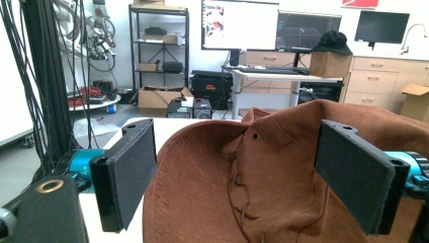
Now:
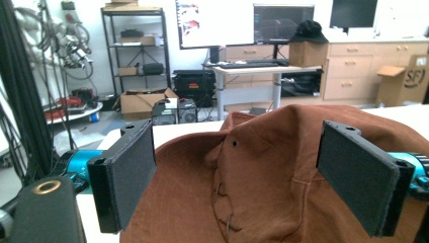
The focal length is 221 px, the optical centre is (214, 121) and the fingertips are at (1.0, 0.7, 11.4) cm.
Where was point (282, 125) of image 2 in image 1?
[307, 119]
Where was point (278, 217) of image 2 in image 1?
[297, 208]
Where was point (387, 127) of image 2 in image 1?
[421, 127]
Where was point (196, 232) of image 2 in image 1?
[212, 215]
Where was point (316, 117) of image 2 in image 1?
[345, 113]
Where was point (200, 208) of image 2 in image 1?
[217, 194]
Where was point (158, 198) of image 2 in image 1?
[178, 177]
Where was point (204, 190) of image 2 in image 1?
[221, 179]
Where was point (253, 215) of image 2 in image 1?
[270, 205]
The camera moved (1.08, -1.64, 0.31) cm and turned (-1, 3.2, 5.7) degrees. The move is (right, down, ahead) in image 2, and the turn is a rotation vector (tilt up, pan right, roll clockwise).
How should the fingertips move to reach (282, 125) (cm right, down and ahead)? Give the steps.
In image 1: (307, 119)
Lens distortion: small
With the camera's turn undone = (307, 119) rotated by (1, -3.2, -5.7) degrees = (292, 107)
Shift in y = 107 − 125 = -18 px
Pixels from centre = 107 − 121 = -14 px
Depth = (focal length × move down − pixels from centre × move ahead) / shift = (221 × (-1.64) − (-14) × 0.31) / (-18) = (-362.44 − (-4.34)) / (-18) = -358.1 / (-18) = 19.9 cm
Right of the camera = (x − centre x) × depth / focal length = (282 − 214) × 19.9 / 221 = 6.1 cm
Down from the camera = (y − centre y) × depth / focal length = (125 − 121) × 19.9 / 221 = 0.4 cm
Offset = (right, down, depth) − fingertips = (6.1, 0.4, 19.9) − (1.0, 0.7, 11.4) = (5.1, -0.3, 8.5) cm
Between the fingers? no
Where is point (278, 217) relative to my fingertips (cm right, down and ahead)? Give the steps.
In image 1: (297, 208)
Lens distortion: small
With the camera's turn undone = (297, 208) rotated by (1, -3.2, -5.7) degrees = (290, 194)
Shift in y = 194 − 217 = -23 px
Pixels from centre = 194 − 121 = 73 px
Depth = (focal length × move down − pixels from centre × move ahead) / shift = (221 × (-1.64) − 73 × 0.31) / (-23) = (-362.44 − 22.63) / (-23) = -385.07 / (-23) = 16.7 cm
Right of the camera = (x − centre x) × depth / focal length = (278 − 214) × 16.7 / 221 = 4.8 cm
Down from the camera = (y − centre y) × depth / focal length = (217 − 121) × 16.7 / 221 = 7.3 cm
Offset = (right, down, depth) − fingertips = (4.8, 7.3, 16.7) − (1.0, 0.7, 11.4) = (3.8, 6.6, 5.3) cm
Between the fingers? no
